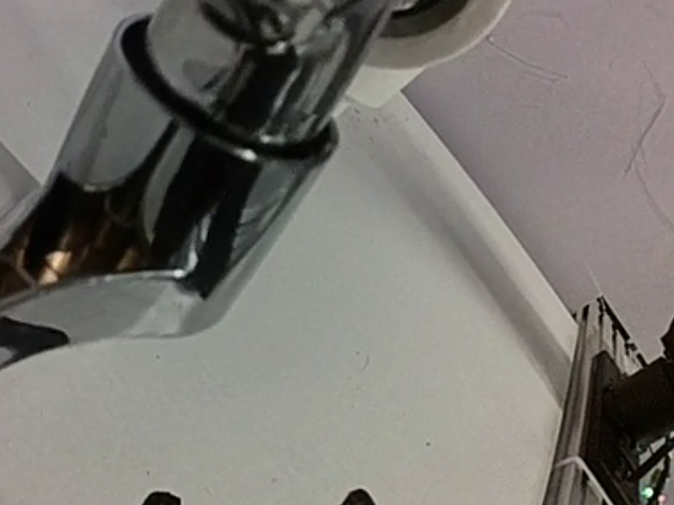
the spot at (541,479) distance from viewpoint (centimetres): 35.9
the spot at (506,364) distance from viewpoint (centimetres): 41.6
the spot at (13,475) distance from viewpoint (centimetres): 14.2
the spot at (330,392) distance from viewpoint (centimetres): 26.2
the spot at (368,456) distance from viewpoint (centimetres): 25.6
